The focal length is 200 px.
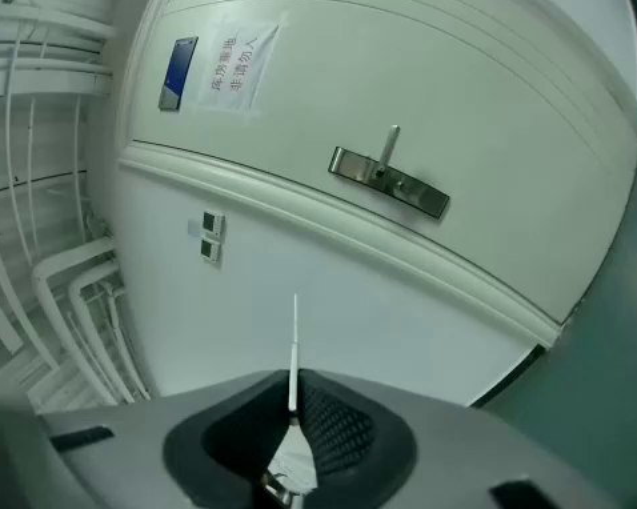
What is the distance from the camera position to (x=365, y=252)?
0.564 metres

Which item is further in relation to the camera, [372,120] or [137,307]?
[137,307]

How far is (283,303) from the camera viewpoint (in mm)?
705

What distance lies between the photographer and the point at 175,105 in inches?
20.41

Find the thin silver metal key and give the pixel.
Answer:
(296, 332)

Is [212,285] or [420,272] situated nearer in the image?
[420,272]

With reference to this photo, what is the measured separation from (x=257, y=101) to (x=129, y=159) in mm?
628

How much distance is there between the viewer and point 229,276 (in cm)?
71.7

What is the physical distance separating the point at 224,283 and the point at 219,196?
334 millimetres

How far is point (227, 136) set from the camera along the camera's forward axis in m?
0.544

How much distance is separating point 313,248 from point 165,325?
1034 millimetres

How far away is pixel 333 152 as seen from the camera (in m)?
0.516

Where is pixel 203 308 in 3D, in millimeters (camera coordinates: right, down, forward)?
(-528, 244, 811)

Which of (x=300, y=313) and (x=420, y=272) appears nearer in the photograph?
(x=420, y=272)

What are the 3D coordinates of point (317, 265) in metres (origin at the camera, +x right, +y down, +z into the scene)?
(-0.002, 0.035, 0.633)

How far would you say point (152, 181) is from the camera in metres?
0.648

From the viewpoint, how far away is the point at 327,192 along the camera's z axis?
555 mm

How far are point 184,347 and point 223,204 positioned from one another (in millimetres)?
925
